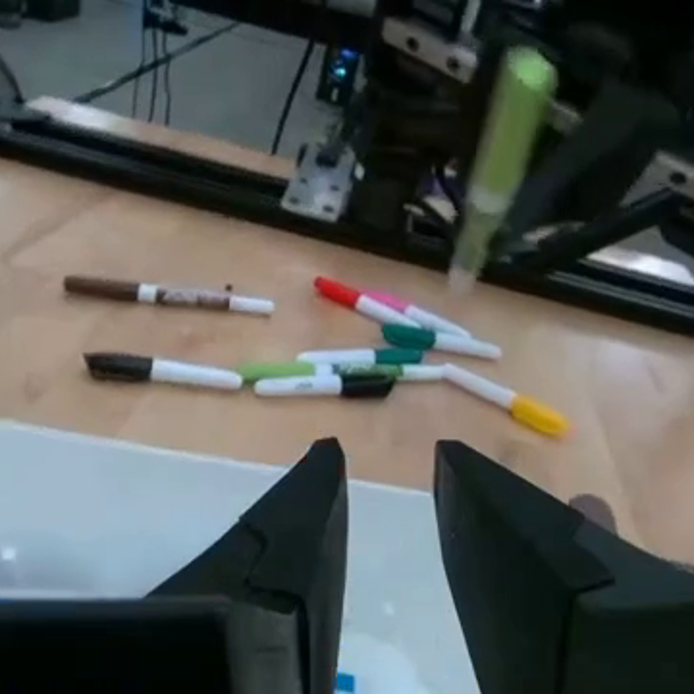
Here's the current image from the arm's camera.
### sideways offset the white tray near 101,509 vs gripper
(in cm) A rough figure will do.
About 9 cm left, I think.

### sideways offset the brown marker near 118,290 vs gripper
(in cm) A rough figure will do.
About 15 cm left, I think.

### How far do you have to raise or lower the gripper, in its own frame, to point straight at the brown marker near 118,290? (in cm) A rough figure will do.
Move the gripper 4 cm down.

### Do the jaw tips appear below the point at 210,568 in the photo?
No.

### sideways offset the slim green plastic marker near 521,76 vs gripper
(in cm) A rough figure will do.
About 4 cm right, I think.

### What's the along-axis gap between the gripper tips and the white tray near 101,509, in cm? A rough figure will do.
It's 9 cm.

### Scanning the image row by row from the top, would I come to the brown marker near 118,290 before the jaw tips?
Yes.

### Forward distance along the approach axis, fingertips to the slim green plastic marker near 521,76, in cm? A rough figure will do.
About 7 cm.

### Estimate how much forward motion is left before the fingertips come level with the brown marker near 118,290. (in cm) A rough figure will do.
Roughly 30 cm ahead of the tips.

